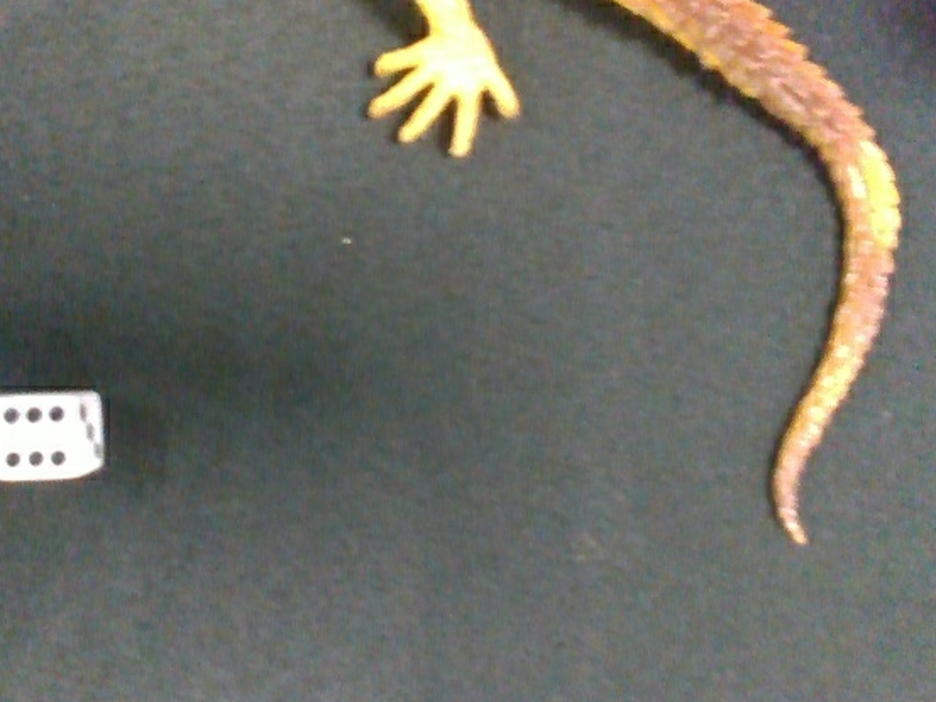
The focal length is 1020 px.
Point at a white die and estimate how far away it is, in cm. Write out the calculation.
Pixel: (46, 437)
Edge pixels: (44, 393), (48, 480)
Size in the image = sqrt((48 - 44)**2 + (480 - 393)**2) = 87 px
True size ~ 1.6 cm
Depth = focal length * true size / size in the image = 1020 * 1.6 / 87 = 18.8 cm
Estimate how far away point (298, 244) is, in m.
0.210
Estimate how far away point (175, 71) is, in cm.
21.1
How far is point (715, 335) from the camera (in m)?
0.208
